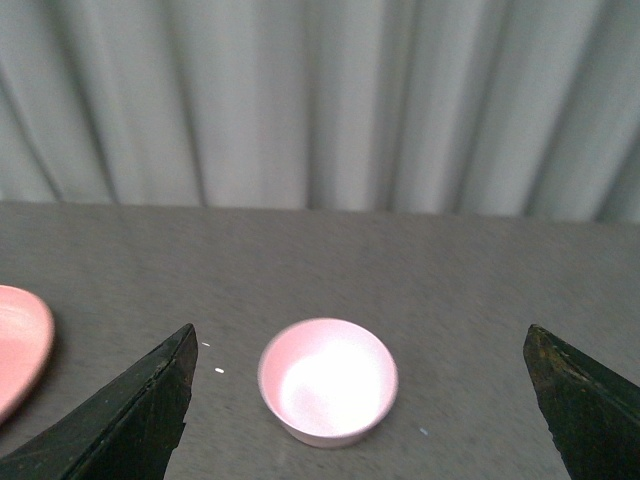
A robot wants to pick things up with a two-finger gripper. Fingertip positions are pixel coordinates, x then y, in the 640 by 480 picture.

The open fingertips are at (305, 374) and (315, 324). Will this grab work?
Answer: Yes

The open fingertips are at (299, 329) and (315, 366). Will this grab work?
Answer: Yes

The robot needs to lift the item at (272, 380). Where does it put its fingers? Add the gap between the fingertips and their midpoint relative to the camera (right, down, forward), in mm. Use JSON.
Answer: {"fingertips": [[240, 374], [307, 378]], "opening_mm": 66, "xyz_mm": [-46, 128, 388]}

